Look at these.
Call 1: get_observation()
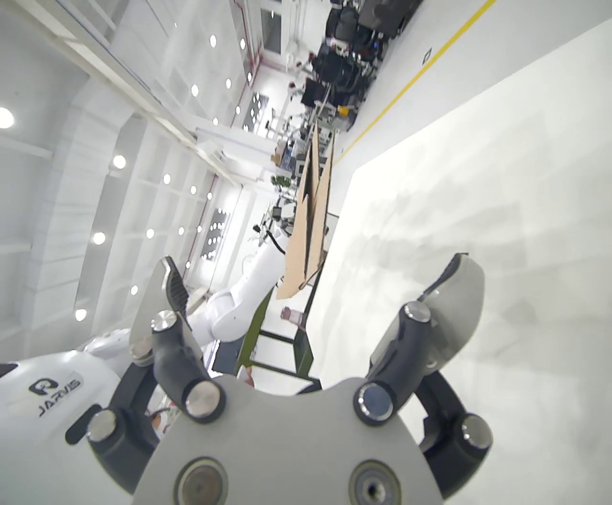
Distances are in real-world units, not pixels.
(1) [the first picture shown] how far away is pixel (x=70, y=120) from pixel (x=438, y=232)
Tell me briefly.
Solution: The estimated distance from pixel (x=70, y=120) to pixel (x=438, y=232) is 16.8 ft.
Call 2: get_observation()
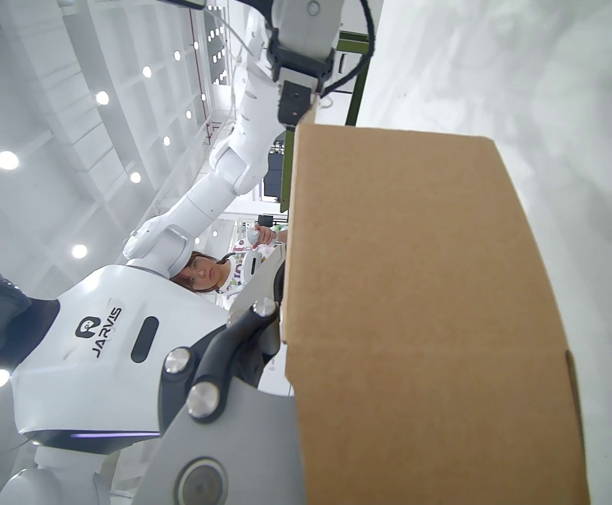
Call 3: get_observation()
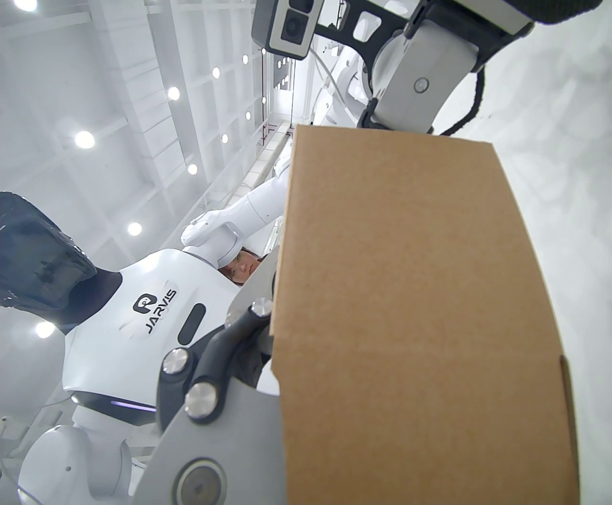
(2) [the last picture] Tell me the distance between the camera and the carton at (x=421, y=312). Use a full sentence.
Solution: In camera coordinates, the carton at (x=421, y=312) has a depth of 0.2 ft.
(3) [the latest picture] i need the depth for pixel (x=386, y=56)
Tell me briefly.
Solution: The picture puts pixel (x=386, y=56) at a depth of 0.5 ft.
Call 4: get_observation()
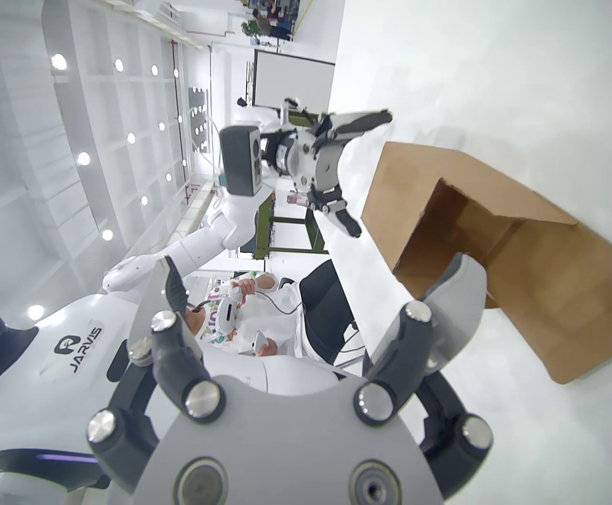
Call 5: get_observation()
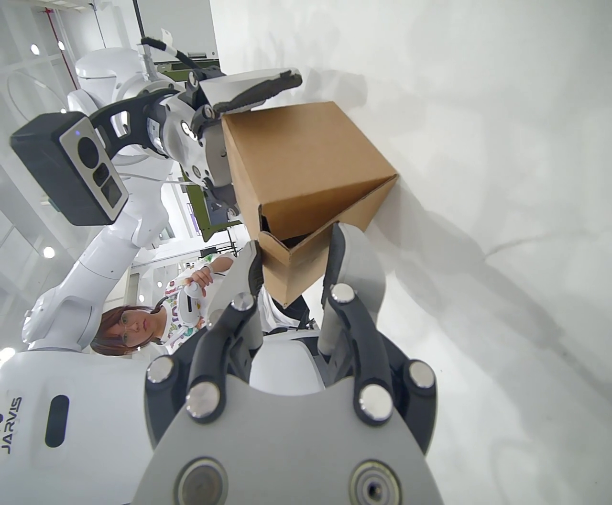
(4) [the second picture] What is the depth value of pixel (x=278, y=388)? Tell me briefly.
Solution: In camera coordinates, pixel (x=278, y=388) has a depth of 1.3 ft.
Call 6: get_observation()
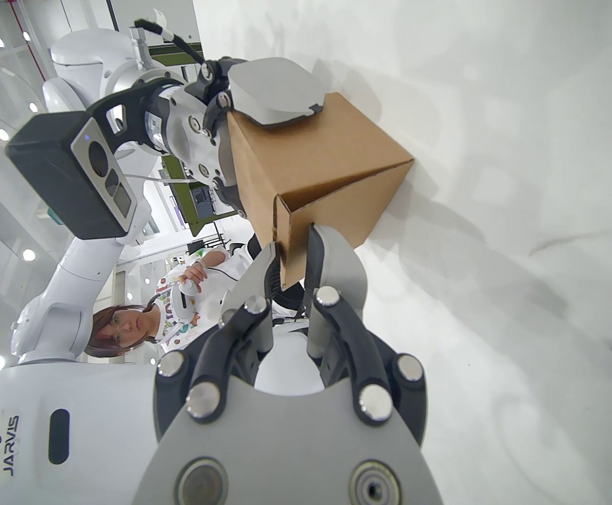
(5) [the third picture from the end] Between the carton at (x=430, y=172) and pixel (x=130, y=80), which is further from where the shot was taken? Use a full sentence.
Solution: Given pixel (x=130, y=80) and the carton at (x=430, y=172), the farther one from the lens is pixel (x=130, y=80).
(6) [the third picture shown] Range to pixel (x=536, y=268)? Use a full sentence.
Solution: Seen from the camera, pixel (x=536, y=268) lies at a depth of 0.2 ft.
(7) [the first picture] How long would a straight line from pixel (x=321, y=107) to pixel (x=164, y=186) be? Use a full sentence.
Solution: A string stretched from pixel (x=321, y=107) to pixel (x=164, y=186) would measure 14.0 ft.
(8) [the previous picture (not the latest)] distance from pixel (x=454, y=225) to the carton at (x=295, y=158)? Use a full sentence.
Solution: The 3D distance between pixel (x=454, y=225) and the carton at (x=295, y=158) comes to 0.3 ft.
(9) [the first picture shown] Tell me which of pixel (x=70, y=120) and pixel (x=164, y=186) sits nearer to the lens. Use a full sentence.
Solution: Of pixel (x=70, y=120) and pixel (x=164, y=186), the shallower in depth is pixel (x=70, y=120).
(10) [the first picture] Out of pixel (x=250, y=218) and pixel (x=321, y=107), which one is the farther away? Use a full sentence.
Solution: Comparing pixel (x=321, y=107) and pixel (x=250, y=218), the more distant object is pixel (x=250, y=218).
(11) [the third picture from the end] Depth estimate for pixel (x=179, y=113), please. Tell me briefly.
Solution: From the lens, pixel (x=179, y=113) is about 21.1 ft away.
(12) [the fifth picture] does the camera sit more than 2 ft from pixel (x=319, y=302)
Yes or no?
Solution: no
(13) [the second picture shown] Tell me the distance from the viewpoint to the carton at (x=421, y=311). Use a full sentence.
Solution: Along the camera's viewing axis, the carton at (x=421, y=311) is 0.2 ft out.
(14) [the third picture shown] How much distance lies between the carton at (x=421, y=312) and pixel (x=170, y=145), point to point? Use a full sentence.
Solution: The carton at (x=421, y=312) and pixel (x=170, y=145) sit about 19.0 ft from each other.
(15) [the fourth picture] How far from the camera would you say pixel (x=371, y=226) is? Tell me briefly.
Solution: Pixel (x=371, y=226) is at a depth of 0.7 ft.
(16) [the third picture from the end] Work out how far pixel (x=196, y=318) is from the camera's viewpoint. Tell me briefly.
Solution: Along the camera's viewing axis, pixel (x=196, y=318) is 3.2 ft out.
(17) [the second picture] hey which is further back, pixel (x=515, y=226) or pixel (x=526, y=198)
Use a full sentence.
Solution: Of pixel (x=515, y=226) and pixel (x=526, y=198), the one with the larger depth is pixel (x=526, y=198).
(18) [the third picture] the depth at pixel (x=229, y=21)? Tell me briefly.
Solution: The z-distance from the camera to pixel (x=229, y=21) is 16.3 ft.
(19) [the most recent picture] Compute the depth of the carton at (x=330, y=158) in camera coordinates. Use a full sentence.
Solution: The camera is separated from the carton at (x=330, y=158) by 0.4 ft.
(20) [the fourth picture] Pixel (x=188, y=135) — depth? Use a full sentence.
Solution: The estimated depth of pixel (x=188, y=135) from the camera is 21.9 ft.
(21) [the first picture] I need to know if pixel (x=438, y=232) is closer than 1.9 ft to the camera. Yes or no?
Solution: yes
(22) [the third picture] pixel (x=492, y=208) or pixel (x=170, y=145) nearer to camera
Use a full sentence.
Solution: From the camera's viewpoint, the closer of pixel (x=492, y=208) and pixel (x=170, y=145) is pixel (x=492, y=208).
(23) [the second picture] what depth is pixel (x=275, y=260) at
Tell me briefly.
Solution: The camera is separated from pixel (x=275, y=260) by 0.4 ft.
